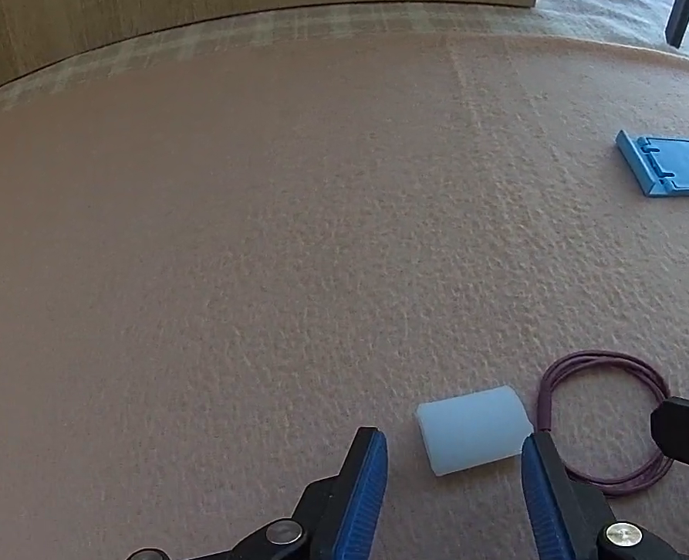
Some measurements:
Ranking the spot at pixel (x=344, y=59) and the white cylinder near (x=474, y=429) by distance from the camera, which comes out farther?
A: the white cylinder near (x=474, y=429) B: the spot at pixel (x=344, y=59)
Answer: B: the spot at pixel (x=344, y=59)
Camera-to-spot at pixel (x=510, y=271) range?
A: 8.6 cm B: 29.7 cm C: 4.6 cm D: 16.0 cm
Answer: D: 16.0 cm
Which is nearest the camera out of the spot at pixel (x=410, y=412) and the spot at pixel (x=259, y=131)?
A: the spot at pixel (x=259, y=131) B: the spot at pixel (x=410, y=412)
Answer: B: the spot at pixel (x=410, y=412)
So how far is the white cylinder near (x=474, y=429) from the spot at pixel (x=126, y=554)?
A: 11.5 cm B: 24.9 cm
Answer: A: 11.5 cm
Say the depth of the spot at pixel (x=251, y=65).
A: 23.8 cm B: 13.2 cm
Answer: A: 23.8 cm
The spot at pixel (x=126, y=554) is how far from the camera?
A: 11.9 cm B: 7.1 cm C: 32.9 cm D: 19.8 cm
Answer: A: 11.9 cm
